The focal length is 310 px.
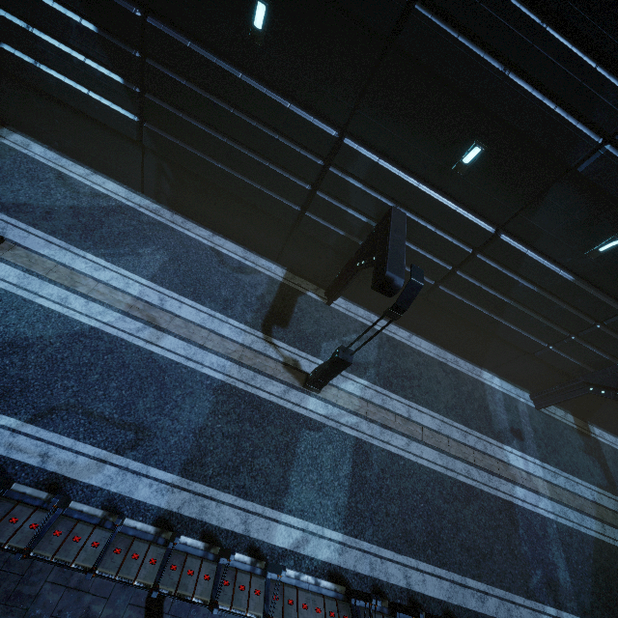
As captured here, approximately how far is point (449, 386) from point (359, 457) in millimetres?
6058

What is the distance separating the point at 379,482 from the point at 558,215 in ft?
33.2

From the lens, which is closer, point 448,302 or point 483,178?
point 483,178

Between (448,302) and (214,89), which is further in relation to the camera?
(448,302)

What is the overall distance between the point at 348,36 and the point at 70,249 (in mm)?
10211

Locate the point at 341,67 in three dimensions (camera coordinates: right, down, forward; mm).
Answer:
(846, -6330, 8086)

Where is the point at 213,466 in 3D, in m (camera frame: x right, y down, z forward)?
(-2.57, 4.27, 8.35)

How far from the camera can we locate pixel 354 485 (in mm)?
9680

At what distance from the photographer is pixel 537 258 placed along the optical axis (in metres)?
10.5

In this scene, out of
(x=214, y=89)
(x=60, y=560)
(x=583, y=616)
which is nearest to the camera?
(x=60, y=560)

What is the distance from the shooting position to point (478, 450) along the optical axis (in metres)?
12.6

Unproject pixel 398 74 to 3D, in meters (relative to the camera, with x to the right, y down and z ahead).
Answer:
(2.29, -6.02, 7.94)

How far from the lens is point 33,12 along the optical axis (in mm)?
8555

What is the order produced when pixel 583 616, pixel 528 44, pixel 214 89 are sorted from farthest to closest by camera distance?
pixel 583 616
pixel 214 89
pixel 528 44

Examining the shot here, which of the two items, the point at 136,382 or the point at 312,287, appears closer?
the point at 136,382

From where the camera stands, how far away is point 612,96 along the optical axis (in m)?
7.18

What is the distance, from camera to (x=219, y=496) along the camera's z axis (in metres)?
8.04

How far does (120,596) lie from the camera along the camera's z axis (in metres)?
6.39

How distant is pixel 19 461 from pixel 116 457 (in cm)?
186

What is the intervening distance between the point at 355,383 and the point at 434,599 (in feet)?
21.2

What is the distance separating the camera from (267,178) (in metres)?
10.6

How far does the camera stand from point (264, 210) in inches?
464

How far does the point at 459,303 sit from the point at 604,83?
7514 mm
